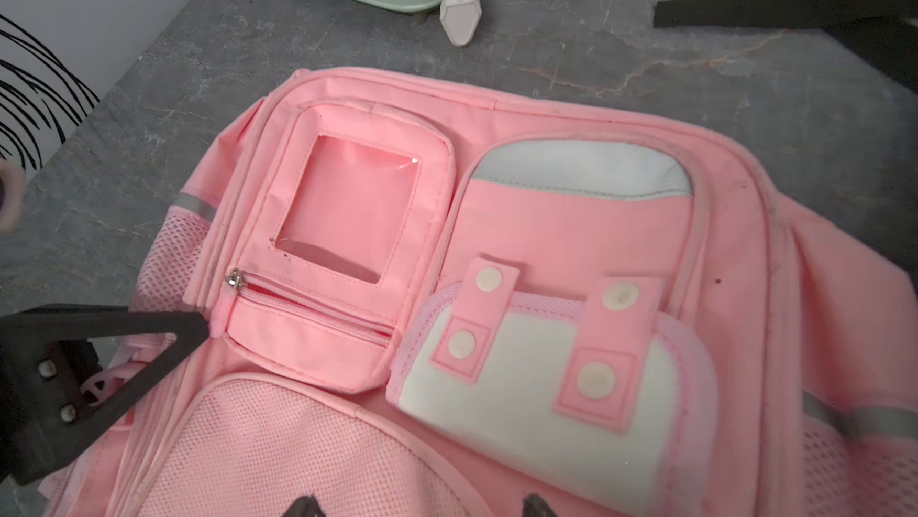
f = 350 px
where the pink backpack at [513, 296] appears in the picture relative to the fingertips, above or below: above
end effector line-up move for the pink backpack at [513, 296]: 4.5 centimeters to the right and 0.2 centimeters up
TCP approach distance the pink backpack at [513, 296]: 8.7 centimeters
